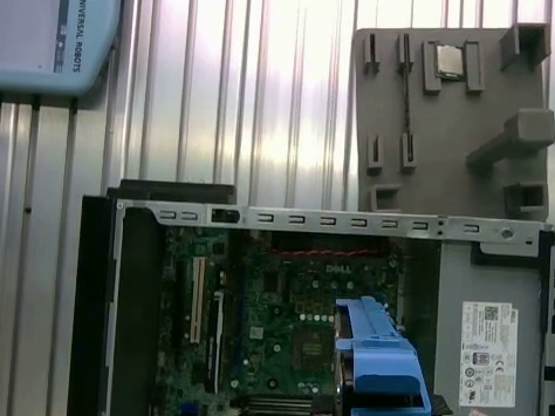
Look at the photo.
(1) Quick one: the white sticker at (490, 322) wider than 1 in?
Solution: yes
(2) Considering the location of the green motherboard at (247, 297), what displacement along the camera's left/right, up/down and forward/back would the white sticker at (490, 322) need to reach it? Use inches. Use signs: + is right and down and forward.
Solution: -8.3, -0.1, 5.2
